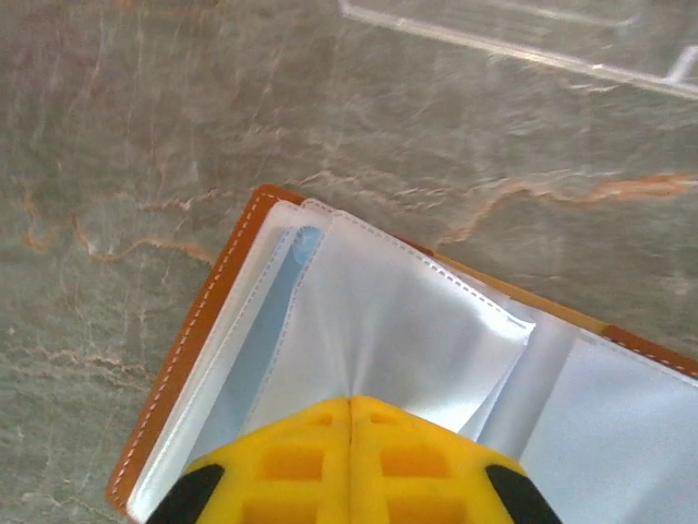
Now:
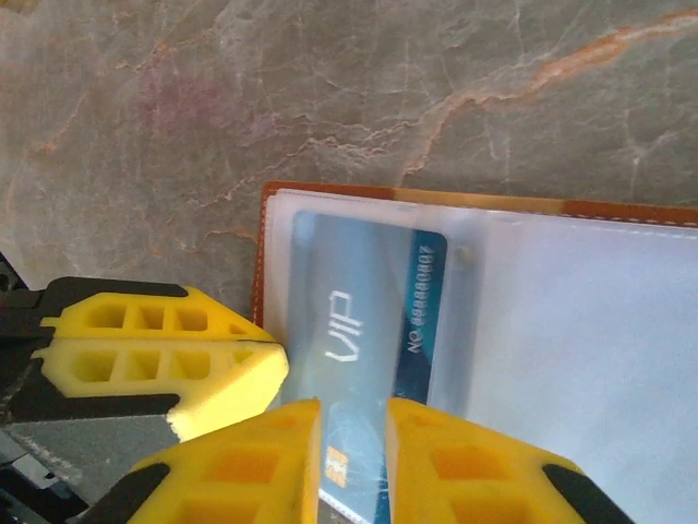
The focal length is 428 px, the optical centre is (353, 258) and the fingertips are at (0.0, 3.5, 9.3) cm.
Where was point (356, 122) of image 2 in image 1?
[389, 172]
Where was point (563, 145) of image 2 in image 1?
[614, 259]
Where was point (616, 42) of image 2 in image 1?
[672, 183]
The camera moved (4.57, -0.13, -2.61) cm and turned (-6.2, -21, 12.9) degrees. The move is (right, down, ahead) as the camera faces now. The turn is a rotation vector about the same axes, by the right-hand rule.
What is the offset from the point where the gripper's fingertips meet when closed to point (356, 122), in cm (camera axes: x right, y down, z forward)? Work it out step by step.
Same point in image 1: (389, 172)
Lens distortion: small
Corrected for the turn = (389, 172) rotated by (6.2, 21, -12.9) degrees = (533, 85)
Shift in x = 533 − 356 = 177 px
Pixels from centre = 533 − 353 = 180 px
Depth = (focal length × move right − pixels from centre × move ahead) ÷ shift = (428 × 4.57 − 180 × (-2.61)) ÷ 177 = (1955.96 − (-469.8)) ÷ 177 = 2425.76 ÷ 177 = 13.7 cm
Right of the camera = (x − centre x) × depth ÷ focal length = (356 − 353) × 13.7 ÷ 428 = 0.1 cm
Down from the camera = (y − centre y) × depth ÷ focal length = (122 − 258) × 13.7 ÷ 428 = -4.4 cm
Offset = (right, down, depth) − fingertips = (0.1, -4.4, 13.7) − (0.0, 3.5, 9.3) = (0.1, -7.9, 4.4) cm
Between the fingers? no
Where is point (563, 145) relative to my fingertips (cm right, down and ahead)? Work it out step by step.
Same point in image 1: (614, 259)
Lens distortion: small
Corrected for the turn = (614, 259) rotated by (6.2, 21, -12.9) degrees = (898, 98)
Shift in x = 898 − 563 = 335 px
Pixels from centre = 898 − 353 = 545 px
Depth = (focal length × move right − pixels from centre × move ahead) ÷ shift = (428 × 4.57 − 545 × (-2.61)) ÷ 335 = (1955.96 − (-1422.45)) ÷ 335 = 3378.41 ÷ 335 = 10.1 cm
Right of the camera = (x − centre x) × depth ÷ focal length = (563 − 353) × 10.1 ÷ 428 = 5.0 cm
Down from the camera = (y − centre y) × depth ÷ focal length = (145 − 258) × 10.1 ÷ 428 = -2.7 cm
Offset = (right, down, depth) − fingertips = (5.0, -2.7, 10.1) − (0.0, 3.5, 9.3) = (5.0, -6.2, 0.8) cm
Between the fingers? no
